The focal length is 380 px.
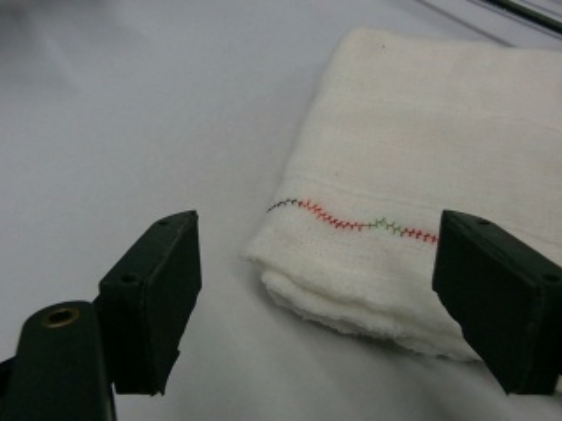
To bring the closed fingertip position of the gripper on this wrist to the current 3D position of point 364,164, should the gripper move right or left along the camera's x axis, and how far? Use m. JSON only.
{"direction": "right", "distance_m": 0.022}

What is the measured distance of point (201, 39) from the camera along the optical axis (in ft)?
0.772

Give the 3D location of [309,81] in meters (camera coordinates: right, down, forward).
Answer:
(0.015, -0.068, 0.201)

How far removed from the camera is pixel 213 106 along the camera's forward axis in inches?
7.84

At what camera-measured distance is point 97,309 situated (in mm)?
66

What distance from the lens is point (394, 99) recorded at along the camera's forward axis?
16.0 centimetres

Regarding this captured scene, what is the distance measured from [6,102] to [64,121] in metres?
0.049

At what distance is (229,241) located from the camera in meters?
0.153

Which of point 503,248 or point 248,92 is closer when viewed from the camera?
point 503,248

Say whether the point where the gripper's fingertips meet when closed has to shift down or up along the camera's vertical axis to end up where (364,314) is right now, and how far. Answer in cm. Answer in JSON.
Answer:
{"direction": "down", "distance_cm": 2.6}

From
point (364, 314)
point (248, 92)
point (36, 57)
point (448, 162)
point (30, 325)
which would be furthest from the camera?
point (36, 57)

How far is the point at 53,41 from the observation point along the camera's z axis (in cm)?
25.4

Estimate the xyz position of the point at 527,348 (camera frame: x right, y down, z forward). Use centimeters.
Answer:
(4.4, 2.4, 6.6)

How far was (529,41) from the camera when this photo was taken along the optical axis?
0.198m

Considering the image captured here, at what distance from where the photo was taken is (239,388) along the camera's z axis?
0.402 feet

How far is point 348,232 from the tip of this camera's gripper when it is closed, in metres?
0.023

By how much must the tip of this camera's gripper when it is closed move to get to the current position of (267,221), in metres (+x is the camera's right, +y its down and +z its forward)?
(-0.014, -0.002, 0.025)

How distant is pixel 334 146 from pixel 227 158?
5.3 cm

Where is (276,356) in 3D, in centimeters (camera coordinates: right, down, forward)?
(-0.1, 4.9, 12.6)

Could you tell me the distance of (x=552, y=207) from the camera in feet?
0.419

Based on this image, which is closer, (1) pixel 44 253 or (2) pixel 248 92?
(1) pixel 44 253

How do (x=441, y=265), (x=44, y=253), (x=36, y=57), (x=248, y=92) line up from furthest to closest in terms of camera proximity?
(x=36, y=57) → (x=248, y=92) → (x=44, y=253) → (x=441, y=265)

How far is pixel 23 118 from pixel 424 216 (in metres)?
0.217

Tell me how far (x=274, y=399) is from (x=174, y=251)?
2.68 inches

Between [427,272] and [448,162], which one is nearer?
[427,272]

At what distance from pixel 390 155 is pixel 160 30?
183mm
